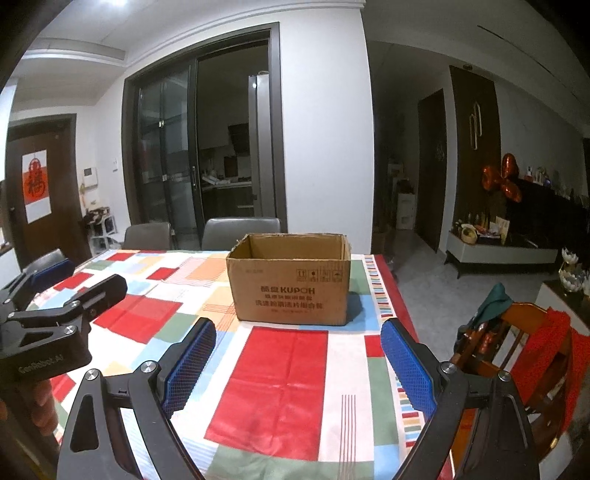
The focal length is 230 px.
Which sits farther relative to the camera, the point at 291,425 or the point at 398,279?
the point at 398,279

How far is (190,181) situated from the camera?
1.655 metres

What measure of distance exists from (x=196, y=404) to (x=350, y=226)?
56.79 inches

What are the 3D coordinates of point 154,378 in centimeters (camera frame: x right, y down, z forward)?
(-5.7, 4.9, 6.7)

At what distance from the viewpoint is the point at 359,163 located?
4.499 feet

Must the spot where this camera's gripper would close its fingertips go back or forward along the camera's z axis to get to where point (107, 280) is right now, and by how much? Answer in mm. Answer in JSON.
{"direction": "back", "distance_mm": 22}

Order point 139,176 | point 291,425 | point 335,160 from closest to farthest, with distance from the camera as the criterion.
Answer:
point 291,425 < point 335,160 < point 139,176

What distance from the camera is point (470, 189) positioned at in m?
1.894

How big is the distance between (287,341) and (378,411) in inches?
8.64

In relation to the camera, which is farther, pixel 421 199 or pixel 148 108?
pixel 421 199

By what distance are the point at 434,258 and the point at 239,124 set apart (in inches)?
140.35

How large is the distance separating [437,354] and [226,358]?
131.3 cm

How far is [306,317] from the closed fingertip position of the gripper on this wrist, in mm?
332

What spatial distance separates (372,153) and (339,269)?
4.040 feet

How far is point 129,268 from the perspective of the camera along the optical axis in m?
0.749

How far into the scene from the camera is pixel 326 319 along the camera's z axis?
1.460 ft

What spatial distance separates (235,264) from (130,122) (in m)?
2.207

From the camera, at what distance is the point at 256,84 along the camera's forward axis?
1.428 metres

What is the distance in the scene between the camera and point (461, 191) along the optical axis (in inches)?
76.30

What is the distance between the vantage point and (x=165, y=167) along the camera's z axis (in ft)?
5.420

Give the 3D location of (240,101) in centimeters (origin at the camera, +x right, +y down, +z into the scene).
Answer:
(-97.5, -255.4, 309.0)

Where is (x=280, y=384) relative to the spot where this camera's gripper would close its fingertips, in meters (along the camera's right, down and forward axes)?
(-0.030, 0.172, 0.193)

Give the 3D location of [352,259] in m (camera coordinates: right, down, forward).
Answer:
(0.184, 0.018, 0.757)

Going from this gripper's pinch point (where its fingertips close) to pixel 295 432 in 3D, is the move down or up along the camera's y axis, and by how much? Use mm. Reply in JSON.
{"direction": "down", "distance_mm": 206}

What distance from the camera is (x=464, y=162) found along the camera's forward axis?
1804 mm

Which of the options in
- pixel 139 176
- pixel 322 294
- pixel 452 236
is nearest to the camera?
pixel 322 294

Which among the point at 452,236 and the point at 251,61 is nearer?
the point at 452,236
